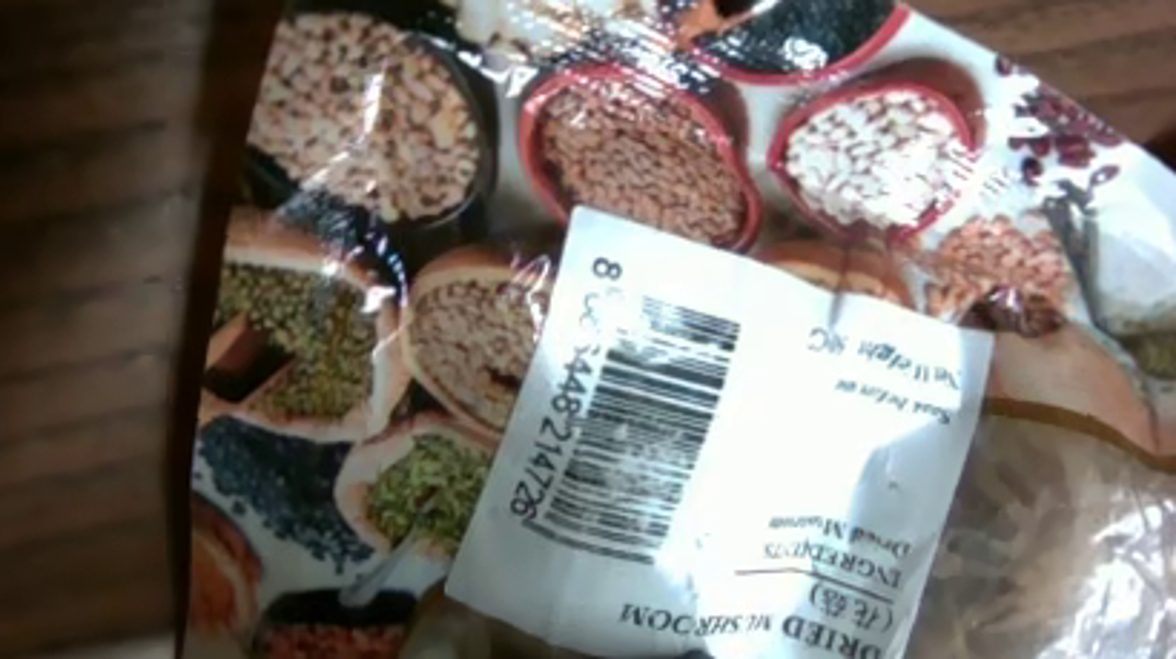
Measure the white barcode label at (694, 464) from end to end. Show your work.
Real span ~ 4.5 cm
Edge pixels: (517, 407), (937, 543)
Span in pixels = sqrt((937 - 517)**2 + (543 - 407)**2) = 441 px
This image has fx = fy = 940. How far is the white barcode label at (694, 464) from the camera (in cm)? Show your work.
Distance from the camera = focal length * real span / span in pixels = 940 * 4.5 / 441 = 9.6 cm
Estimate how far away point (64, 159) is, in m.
0.074
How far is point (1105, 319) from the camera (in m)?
0.100
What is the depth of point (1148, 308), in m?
0.101
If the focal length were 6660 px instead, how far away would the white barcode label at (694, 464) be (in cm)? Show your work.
Distance from the camera = focal length * real span / span in pixels = 6660 * 4.5 / 441 = 68.0 cm
